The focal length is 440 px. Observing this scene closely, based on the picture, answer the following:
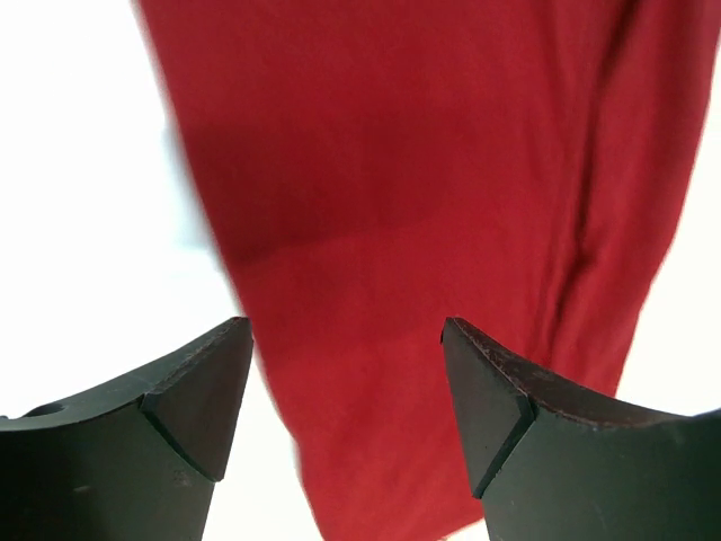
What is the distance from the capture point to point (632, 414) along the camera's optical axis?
0.221 feet

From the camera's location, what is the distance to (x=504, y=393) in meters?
0.09

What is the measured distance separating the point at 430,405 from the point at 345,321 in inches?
3.26

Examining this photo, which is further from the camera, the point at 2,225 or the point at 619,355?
the point at 619,355

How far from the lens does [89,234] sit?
0.15m

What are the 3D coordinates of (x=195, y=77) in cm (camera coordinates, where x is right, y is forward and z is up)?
(-5.1, 13.4, 6.1)

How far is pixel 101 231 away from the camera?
5.77 inches

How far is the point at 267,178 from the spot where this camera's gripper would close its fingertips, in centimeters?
5.8

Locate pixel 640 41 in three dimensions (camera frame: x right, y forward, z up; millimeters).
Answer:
(122, 192, 104)

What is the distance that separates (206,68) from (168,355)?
0.09m

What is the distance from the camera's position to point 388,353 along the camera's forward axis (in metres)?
0.21

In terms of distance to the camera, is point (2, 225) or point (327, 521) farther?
point (327, 521)

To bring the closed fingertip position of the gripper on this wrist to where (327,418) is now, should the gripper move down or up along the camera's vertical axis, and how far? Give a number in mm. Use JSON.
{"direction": "down", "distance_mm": 54}

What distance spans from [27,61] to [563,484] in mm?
160

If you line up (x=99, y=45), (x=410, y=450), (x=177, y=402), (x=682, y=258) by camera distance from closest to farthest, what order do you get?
1. (x=177, y=402)
2. (x=99, y=45)
3. (x=410, y=450)
4. (x=682, y=258)

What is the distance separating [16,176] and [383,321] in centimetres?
14.4

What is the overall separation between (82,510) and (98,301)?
0.11 m

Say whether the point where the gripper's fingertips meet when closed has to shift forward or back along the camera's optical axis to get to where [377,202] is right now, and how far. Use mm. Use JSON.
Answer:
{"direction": "forward", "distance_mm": 25}

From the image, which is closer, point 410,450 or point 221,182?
point 221,182

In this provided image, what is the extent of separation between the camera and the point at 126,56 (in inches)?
4.98

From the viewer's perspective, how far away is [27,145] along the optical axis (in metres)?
0.13

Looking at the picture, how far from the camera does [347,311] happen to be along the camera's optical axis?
7.60 inches

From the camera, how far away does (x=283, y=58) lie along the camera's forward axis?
0.458ft

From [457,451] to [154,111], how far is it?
0.24 metres

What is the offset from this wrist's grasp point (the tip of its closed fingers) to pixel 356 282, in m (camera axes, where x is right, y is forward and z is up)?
(0.003, 0.039, 0.014)

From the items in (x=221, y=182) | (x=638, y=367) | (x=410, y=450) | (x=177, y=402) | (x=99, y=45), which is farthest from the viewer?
(x=638, y=367)

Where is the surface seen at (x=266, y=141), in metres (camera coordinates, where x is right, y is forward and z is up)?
(-0.033, 0.149, 0.046)
